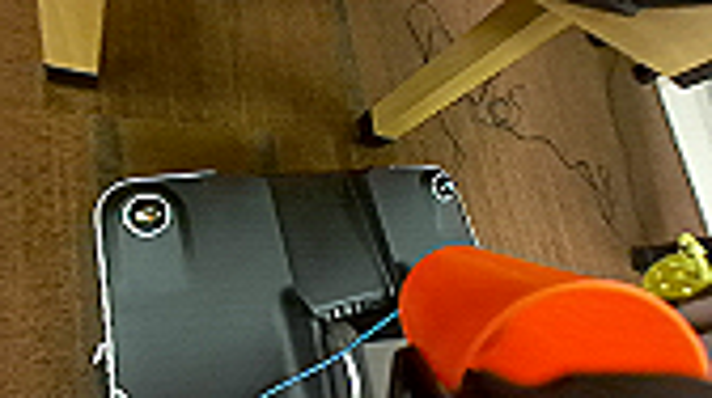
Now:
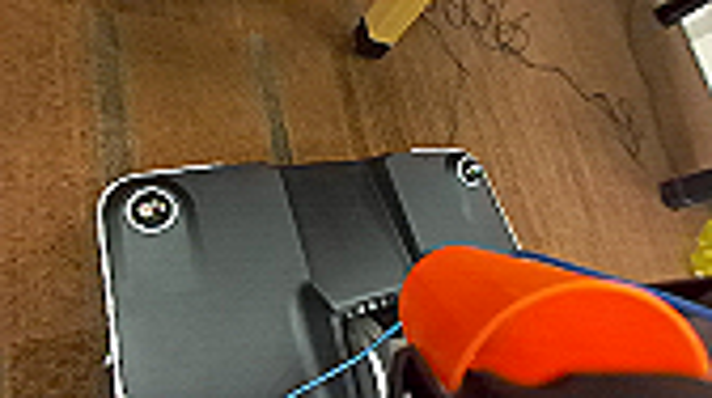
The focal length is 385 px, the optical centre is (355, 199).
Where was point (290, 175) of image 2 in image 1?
[276, 184]
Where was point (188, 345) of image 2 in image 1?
[178, 342]
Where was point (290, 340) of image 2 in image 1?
[272, 340]
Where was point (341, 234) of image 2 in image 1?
[321, 243]
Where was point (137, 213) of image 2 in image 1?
[134, 218]
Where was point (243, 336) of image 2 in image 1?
[229, 336]
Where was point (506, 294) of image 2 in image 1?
on the gripper
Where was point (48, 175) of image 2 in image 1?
[35, 170]
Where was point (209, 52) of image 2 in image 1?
[200, 55]
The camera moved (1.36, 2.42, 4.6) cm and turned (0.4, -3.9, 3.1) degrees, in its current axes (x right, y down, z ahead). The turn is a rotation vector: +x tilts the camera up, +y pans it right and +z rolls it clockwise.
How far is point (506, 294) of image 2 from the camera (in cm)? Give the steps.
In image 1: it moves with the camera, so can't triangulate
Depth by eye ≈ 10.4 cm
